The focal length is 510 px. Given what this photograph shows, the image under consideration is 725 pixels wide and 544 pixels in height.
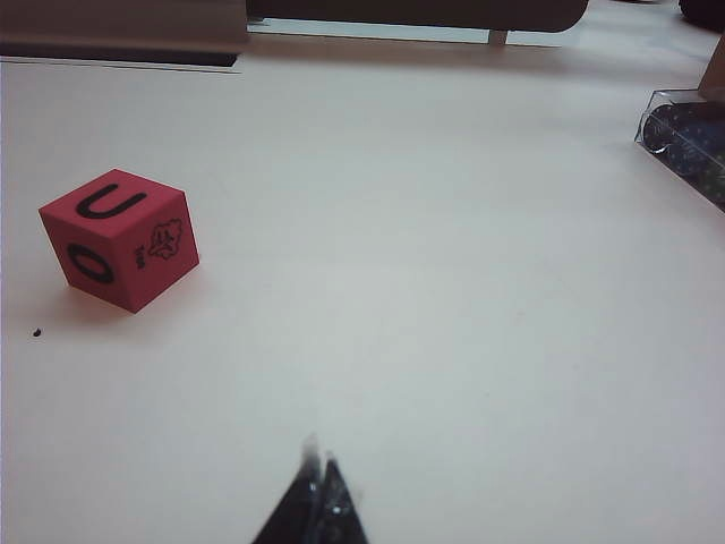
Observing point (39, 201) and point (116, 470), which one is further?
point (39, 201)

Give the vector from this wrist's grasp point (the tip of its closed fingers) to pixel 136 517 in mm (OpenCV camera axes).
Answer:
(-78, 55, 98)

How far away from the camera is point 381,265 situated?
0.319 metres

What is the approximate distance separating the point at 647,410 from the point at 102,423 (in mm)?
247

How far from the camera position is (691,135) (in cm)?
41.4

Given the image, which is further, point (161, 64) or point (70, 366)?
point (161, 64)

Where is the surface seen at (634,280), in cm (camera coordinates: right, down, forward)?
(16.3, 0.6, 31.8)

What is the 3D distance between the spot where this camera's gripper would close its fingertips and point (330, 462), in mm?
127

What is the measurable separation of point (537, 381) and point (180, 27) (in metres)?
0.609

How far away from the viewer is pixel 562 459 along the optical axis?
0.221 m

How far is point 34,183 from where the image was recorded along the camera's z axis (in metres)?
0.378

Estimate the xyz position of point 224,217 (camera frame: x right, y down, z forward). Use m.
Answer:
(-0.099, -0.037, 0.353)

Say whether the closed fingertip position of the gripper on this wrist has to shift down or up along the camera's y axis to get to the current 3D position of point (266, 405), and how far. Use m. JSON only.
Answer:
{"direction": "down", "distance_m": 0.024}

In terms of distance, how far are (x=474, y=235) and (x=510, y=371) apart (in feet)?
0.385

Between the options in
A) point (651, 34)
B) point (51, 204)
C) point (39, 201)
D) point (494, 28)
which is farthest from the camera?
point (651, 34)

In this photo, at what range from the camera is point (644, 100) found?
0.558 meters

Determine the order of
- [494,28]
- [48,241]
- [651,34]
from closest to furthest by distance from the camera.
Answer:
[48,241]
[494,28]
[651,34]

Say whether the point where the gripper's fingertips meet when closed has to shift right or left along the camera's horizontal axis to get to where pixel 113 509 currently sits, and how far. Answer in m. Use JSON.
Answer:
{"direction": "left", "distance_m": 0.088}

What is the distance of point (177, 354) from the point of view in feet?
0.843

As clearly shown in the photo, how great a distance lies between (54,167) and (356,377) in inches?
12.06

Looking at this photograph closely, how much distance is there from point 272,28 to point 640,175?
1.715 feet

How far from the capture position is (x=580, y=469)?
21.8cm

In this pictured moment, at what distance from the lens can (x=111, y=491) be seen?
20.1 cm

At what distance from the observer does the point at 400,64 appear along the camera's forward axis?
622 millimetres

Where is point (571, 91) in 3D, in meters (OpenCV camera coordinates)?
(0.223, -0.197, 0.570)

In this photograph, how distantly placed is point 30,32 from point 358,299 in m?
0.634

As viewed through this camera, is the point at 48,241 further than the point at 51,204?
Yes
